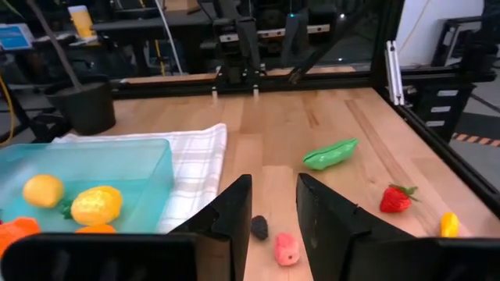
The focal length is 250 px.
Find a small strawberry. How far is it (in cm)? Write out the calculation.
Location: (396, 202)
Endpoints: (397, 212), (400, 185)
Size in the image = sqrt((400 - 397)**2 + (212 - 185)**2) = 27 px
True size ~ 3.2 cm
Depth = focal length * true size / size in the image = 250 * 3.2 / 27 = 29.6 cm
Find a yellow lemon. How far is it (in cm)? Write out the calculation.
Location: (44, 186)
Endpoints: (41, 207), (45, 175)
Size in the image = sqrt((45 - 41)**2 + (207 - 175)**2) = 32 px
True size ~ 4.2 cm
Depth = focal length * true size / size in the image = 250 * 4.2 / 32 = 32.8 cm
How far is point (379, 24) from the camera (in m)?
0.567
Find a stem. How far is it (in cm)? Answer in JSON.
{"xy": [79, 84], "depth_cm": 49.8}
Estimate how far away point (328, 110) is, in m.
0.557
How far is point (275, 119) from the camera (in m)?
0.532
